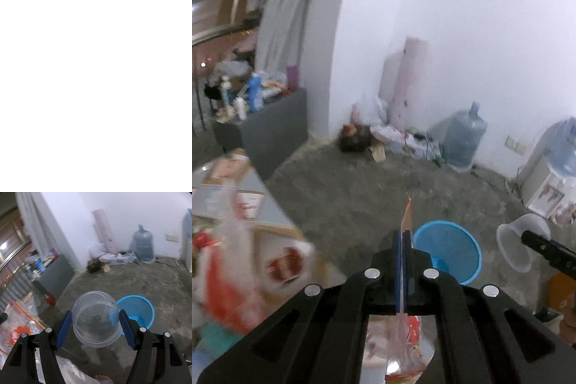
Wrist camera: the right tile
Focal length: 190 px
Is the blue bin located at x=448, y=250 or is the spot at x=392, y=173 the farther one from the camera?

spot at x=392, y=173

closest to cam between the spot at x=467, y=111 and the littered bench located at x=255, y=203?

littered bench located at x=255, y=203

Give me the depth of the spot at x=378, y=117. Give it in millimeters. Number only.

1357

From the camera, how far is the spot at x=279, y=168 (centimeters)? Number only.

103.7

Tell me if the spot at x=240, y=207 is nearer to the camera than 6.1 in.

No.

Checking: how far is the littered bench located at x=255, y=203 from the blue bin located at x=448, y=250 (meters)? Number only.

0.670

